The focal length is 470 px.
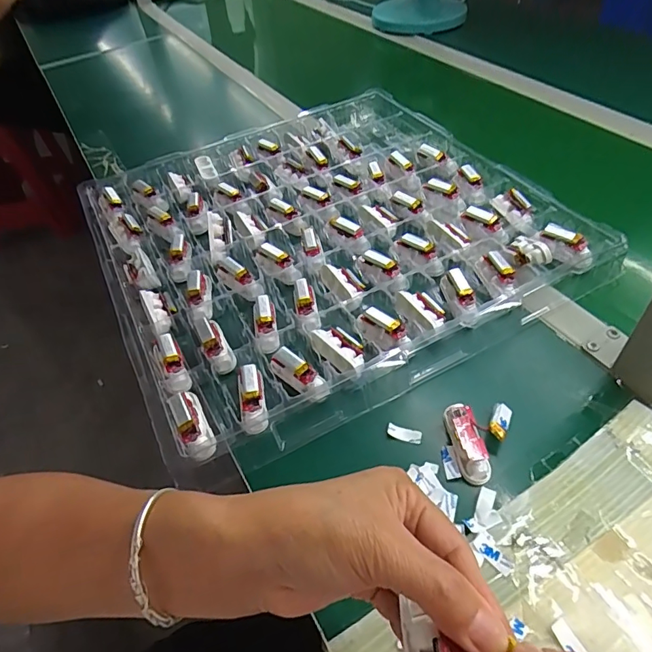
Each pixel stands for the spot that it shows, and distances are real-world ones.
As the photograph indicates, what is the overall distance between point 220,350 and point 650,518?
344 mm

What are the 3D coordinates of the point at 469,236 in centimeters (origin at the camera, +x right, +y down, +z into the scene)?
(15.4, -9.6, 50.1)

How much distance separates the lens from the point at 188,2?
145.5cm

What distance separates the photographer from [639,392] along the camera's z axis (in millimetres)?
370

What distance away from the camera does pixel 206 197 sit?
0.60m

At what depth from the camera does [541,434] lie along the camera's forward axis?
36.1cm

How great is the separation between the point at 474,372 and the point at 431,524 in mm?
206

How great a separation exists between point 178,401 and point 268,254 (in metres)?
0.19

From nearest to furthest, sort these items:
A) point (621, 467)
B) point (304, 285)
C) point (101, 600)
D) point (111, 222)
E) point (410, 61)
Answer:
point (101, 600), point (621, 467), point (304, 285), point (111, 222), point (410, 61)

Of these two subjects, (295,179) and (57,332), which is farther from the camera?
(57,332)

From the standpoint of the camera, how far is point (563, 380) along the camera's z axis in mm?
392

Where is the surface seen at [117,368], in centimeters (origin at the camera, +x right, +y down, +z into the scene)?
(-60.7, 12.3, 136.3)

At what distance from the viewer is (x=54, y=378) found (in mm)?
1446

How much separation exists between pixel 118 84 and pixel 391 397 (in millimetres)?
974

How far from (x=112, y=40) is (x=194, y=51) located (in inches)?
9.44

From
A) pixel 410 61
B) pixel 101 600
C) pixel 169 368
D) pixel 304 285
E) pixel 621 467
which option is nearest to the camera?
pixel 101 600

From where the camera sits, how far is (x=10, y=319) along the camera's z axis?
157.0 centimetres

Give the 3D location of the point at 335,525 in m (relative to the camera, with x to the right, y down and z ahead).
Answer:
(0.004, 0.085, 0.200)

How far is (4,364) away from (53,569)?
1564 mm

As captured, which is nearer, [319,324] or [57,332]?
[319,324]

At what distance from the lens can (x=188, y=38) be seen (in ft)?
3.75

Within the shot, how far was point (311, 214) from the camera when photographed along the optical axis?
0.53 m

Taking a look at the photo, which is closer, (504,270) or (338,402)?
(338,402)
